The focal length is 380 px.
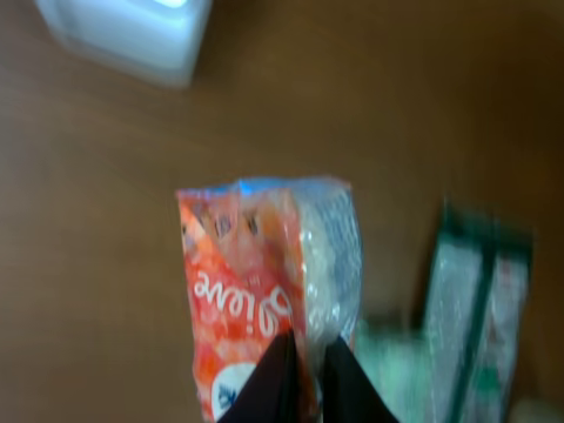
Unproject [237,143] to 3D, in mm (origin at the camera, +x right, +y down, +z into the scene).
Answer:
(-34, -54, 307)

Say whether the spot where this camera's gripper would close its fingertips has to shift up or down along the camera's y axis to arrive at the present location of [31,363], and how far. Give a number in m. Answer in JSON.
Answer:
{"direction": "down", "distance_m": 0.069}

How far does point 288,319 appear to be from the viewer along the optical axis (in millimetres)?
91

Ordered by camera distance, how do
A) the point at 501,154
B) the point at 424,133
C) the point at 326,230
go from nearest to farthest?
the point at 326,230 → the point at 424,133 → the point at 501,154

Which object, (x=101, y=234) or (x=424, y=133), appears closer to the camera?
(x=101, y=234)

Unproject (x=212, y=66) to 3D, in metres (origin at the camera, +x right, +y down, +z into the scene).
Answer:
(-0.054, -0.113, 0.299)

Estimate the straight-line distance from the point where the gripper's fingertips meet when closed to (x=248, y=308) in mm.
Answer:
18

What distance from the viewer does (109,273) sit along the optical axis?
282mm

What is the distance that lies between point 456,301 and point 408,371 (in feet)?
0.273

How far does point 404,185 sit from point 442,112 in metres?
0.085

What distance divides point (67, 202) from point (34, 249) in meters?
0.037

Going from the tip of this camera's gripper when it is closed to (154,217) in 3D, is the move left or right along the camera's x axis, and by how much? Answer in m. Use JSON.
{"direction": "left", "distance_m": 0.101}

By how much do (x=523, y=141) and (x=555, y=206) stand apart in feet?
0.292

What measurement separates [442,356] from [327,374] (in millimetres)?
330

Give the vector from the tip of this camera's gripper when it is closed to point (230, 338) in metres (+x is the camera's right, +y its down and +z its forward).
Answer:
(-0.020, -0.001, 0.008)

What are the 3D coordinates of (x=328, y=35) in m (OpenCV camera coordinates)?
(0.041, -0.152, 0.327)

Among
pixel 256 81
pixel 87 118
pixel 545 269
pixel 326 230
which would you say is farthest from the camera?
pixel 545 269

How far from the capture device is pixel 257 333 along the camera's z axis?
0.322 ft

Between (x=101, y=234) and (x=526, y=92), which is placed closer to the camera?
(x=101, y=234)

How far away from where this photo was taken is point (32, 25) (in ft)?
0.866

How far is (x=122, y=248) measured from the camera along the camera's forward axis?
0.284 m

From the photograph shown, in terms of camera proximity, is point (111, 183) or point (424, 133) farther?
point (424, 133)

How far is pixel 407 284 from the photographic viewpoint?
358 mm

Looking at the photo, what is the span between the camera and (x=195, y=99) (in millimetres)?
296

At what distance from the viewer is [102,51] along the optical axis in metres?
0.271

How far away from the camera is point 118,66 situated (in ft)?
0.917

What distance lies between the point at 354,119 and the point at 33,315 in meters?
0.287
